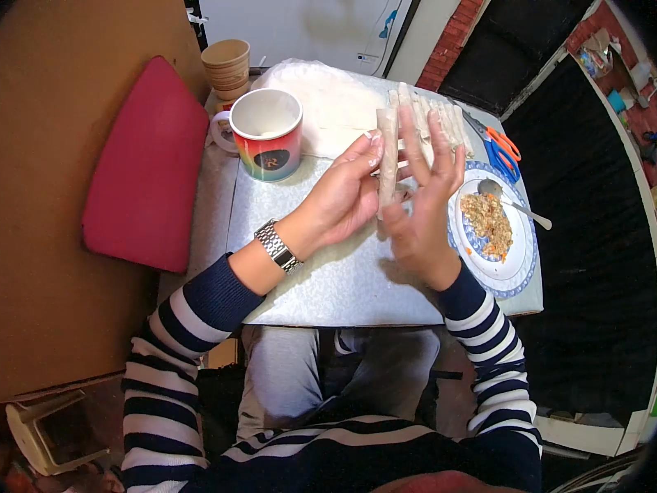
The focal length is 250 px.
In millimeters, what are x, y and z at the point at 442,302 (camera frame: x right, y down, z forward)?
(146, 70, 294)

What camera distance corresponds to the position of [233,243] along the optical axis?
29.1 centimetres

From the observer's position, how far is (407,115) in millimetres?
182

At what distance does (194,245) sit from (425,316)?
30.4cm

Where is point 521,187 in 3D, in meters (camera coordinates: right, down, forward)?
(0.392, -0.119, 0.387)

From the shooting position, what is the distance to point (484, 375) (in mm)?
270

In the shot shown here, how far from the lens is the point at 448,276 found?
0.246 metres

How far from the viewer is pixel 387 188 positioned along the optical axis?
0.247 m

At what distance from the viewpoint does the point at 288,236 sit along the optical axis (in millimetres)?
227

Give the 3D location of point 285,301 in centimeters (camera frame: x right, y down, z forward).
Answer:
(-4.9, 6.3, 28.1)

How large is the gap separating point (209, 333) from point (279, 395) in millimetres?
200

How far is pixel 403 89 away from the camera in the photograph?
1.204 ft

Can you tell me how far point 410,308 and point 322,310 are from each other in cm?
11.3

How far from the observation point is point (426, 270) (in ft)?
0.767

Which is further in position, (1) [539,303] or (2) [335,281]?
(1) [539,303]

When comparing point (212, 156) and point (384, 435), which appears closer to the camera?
point (384, 435)

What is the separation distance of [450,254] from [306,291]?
0.165 metres

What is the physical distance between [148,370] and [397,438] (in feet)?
0.891

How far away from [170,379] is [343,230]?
0.222 meters

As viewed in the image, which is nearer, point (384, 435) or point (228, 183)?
point (384, 435)

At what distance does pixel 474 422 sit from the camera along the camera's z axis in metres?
0.213
